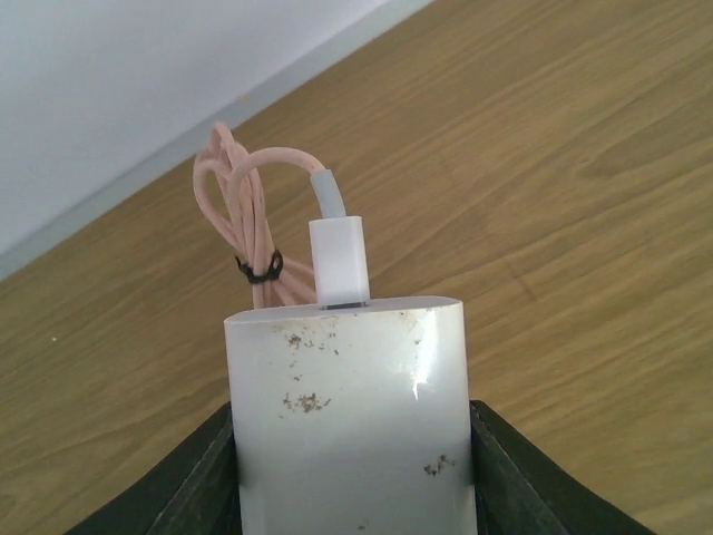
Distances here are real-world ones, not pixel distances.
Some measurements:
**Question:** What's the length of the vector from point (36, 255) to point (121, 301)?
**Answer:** 8.6 centimeters

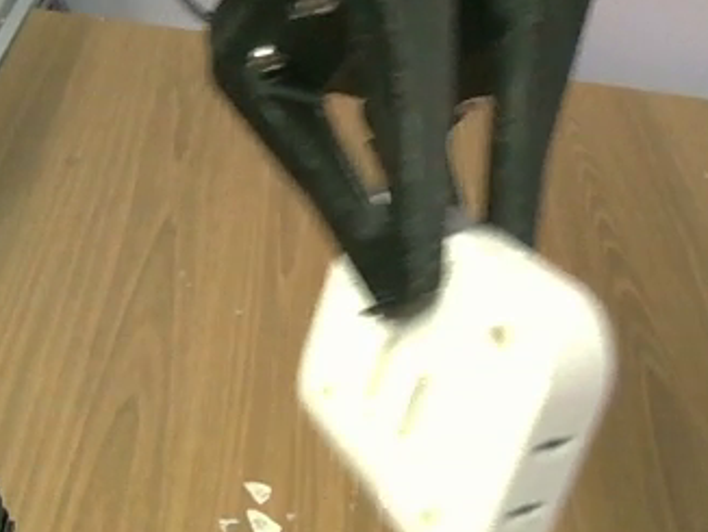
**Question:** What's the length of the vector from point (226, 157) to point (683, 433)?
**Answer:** 31.5 centimeters

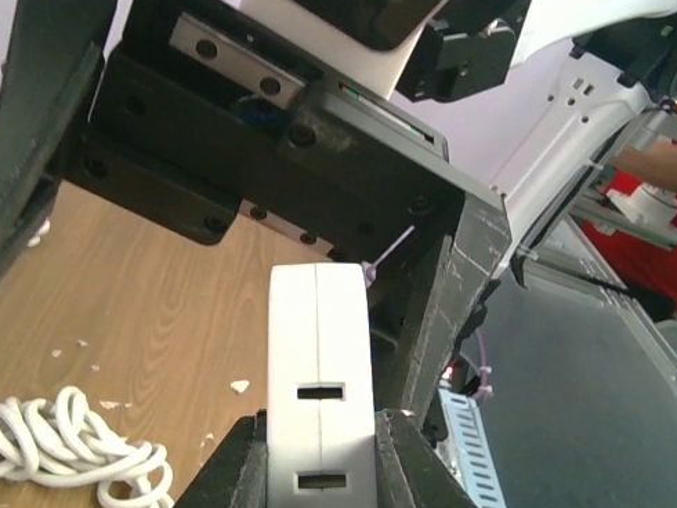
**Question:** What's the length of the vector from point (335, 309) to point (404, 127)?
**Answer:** 8.8 centimeters

